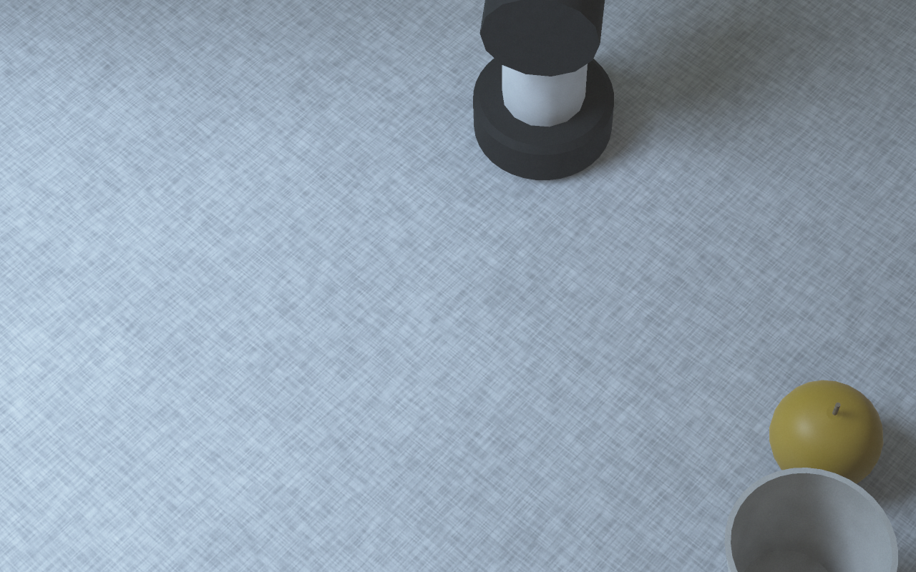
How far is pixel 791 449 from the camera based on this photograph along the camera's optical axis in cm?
84.4

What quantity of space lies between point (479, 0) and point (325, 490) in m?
0.363

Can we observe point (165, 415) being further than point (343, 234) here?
No

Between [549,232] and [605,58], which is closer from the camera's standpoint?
[549,232]

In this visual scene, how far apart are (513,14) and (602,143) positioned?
0.474 feet

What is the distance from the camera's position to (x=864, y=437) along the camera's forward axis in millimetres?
837

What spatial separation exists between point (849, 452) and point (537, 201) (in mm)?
255

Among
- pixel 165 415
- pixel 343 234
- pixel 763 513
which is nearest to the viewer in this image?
pixel 763 513

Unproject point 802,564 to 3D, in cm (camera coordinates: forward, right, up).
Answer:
(85.1, 18.4, -14.9)

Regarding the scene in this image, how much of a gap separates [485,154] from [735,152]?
0.156 m

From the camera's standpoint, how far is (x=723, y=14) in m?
1.050

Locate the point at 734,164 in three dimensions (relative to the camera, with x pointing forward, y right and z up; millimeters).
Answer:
(989, 172, 75)

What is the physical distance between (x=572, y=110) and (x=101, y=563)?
0.380 metres

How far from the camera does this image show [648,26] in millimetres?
1047

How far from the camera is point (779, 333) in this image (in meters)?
0.927

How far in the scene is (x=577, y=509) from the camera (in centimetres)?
87.5

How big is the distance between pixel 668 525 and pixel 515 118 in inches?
10.47

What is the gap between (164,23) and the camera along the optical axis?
3.478 feet

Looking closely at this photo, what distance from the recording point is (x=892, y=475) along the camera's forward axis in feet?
2.887

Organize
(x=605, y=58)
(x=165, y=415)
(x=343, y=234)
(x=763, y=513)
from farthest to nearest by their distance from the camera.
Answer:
1. (x=605, y=58)
2. (x=343, y=234)
3. (x=165, y=415)
4. (x=763, y=513)

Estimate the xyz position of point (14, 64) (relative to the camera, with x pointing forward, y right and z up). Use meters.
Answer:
(1.046, -0.291, 0.146)

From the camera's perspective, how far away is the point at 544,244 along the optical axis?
3.160ft
